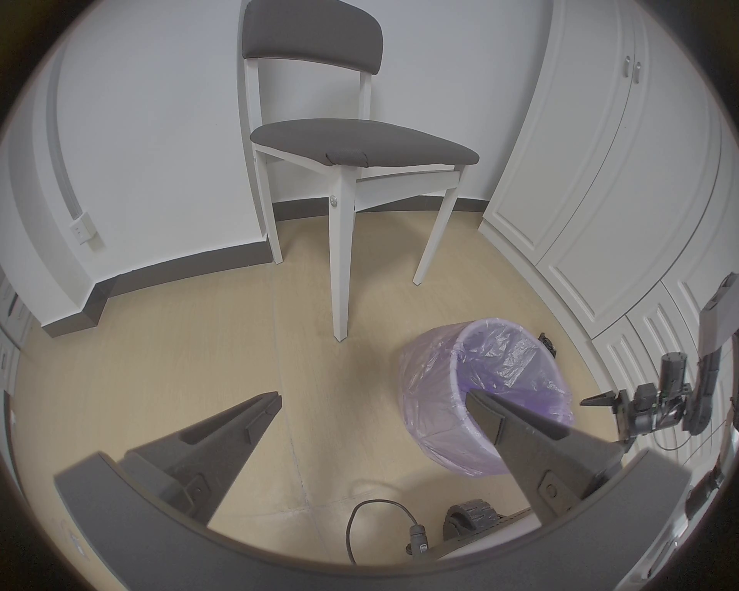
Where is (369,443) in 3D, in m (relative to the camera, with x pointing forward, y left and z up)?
(0.365, -0.003, -0.313)

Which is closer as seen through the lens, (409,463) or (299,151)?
(299,151)

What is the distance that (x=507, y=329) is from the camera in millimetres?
308

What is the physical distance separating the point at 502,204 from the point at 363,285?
80.6 cm

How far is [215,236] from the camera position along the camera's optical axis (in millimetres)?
507

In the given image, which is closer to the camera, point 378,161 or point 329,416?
point 378,161

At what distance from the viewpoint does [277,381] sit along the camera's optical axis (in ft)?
1.380

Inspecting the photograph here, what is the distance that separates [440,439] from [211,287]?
0.732m

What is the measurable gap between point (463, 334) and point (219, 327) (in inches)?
23.46

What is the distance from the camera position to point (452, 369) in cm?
24.6

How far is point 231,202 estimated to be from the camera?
46.0 centimetres

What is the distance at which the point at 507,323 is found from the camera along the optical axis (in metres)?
0.309

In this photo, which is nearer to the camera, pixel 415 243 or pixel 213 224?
pixel 213 224

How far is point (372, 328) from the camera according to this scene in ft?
1.792

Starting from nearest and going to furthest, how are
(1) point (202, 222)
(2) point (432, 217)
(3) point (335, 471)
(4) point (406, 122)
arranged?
(3) point (335, 471), (1) point (202, 222), (4) point (406, 122), (2) point (432, 217)

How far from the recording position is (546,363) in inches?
10.58

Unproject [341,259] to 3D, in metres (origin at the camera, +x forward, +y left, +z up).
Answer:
(0.302, 0.040, 0.057)

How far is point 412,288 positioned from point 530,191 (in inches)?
27.63

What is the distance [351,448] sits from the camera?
1.161 feet

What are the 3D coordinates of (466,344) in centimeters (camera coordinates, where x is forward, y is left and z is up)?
(29.2, -15.6, -7.6)

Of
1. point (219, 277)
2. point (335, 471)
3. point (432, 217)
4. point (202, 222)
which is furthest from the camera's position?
point (432, 217)

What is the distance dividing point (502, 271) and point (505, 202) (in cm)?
33.9

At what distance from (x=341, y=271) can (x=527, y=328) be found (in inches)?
28.34
